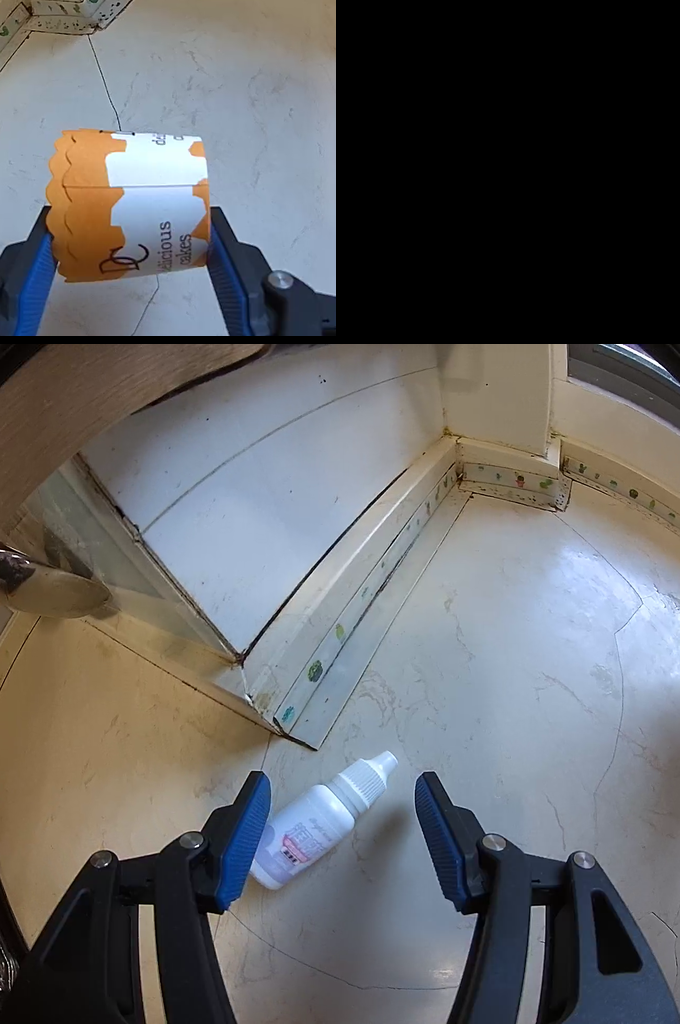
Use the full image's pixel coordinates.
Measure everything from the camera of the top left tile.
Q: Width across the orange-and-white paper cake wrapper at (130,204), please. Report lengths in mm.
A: about 50 millimeters
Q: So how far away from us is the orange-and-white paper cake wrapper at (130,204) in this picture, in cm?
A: about 10.1 centimeters
